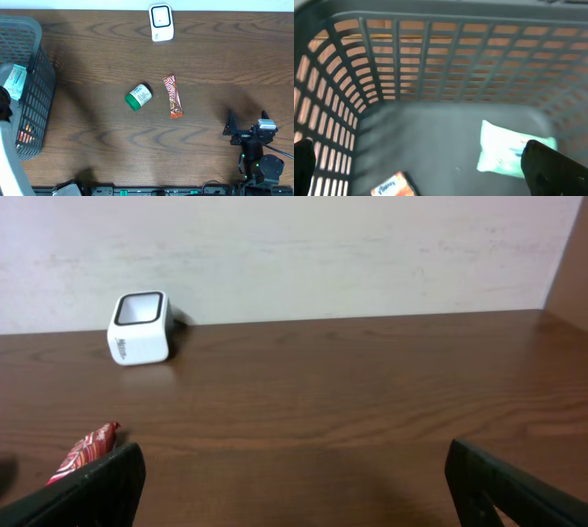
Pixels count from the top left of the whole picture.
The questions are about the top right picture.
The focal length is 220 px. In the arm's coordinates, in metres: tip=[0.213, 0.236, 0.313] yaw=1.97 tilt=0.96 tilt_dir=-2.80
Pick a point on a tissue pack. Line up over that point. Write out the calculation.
Tissue pack: pixel (509, 149)
Spot straight below the gripper: (400, 183)
Error right in the picture ≈ 0.182 m
Error up in the picture ≈ 0.053 m
Picture right, in the arm's axes = (cos(yaw), sin(yaw)) = (cos(1.97), sin(1.97)) = (-0.389, 0.921)
Picture up, in the arm's axes = (-sin(yaw), cos(yaw)) = (-0.921, -0.389)
Move = error right · picture right + error up · picture up = 0.182 · (-0.389, 0.921) + 0.053 · (-0.921, -0.389) = (-0.120, 0.147) m
Goal = tip + move = (0.213, 0.236) + (-0.120, 0.147) = (0.093, 0.383) m
Length of the move = √((-0.120)² + 0.147²) = 0.190 m
Lined up already (within 0.02 m)? 0.190 ≥ 0.02, so no
